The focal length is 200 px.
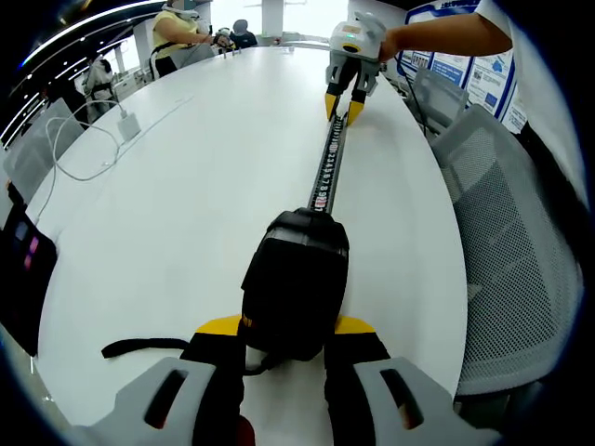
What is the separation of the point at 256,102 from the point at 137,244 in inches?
14.12

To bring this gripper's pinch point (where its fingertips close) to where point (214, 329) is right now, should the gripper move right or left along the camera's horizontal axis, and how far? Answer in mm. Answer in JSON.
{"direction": "left", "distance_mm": 43}

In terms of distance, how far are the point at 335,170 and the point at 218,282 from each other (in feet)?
0.578

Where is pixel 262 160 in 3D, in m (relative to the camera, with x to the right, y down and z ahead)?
(-0.038, -0.085, 0.246)

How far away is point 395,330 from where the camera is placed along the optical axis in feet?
0.458

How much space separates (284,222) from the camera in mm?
84

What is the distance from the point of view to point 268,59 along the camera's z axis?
73.9cm

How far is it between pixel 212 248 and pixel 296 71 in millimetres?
712

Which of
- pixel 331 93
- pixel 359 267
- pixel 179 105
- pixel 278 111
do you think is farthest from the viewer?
pixel 179 105

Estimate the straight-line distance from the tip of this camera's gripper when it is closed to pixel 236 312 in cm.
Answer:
6.0

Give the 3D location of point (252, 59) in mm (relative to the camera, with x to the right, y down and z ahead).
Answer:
(-210, -889, 752)

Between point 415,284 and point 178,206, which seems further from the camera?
point 178,206

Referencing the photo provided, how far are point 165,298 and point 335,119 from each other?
1.146ft

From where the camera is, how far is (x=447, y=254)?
0.591 ft

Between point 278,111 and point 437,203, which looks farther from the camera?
point 278,111

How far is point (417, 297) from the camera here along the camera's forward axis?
0.155 m

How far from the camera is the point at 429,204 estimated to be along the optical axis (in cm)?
21.9

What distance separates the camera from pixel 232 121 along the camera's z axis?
0.309m

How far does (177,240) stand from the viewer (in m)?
0.178

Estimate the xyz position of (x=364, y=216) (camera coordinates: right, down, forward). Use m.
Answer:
(0.079, -0.009, 0.203)

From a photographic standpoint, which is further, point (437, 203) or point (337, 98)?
point (337, 98)

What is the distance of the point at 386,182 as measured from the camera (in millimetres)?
234

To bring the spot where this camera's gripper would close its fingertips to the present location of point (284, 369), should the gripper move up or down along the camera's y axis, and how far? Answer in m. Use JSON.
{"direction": "down", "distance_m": 0.050}

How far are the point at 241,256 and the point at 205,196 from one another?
0.089m

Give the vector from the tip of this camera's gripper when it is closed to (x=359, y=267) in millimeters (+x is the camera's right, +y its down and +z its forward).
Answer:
(59, -20, 56)

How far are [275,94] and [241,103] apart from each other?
9.4 cm

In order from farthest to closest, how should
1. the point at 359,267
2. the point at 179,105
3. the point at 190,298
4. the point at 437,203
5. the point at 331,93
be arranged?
1. the point at 179,105
2. the point at 331,93
3. the point at 437,203
4. the point at 359,267
5. the point at 190,298
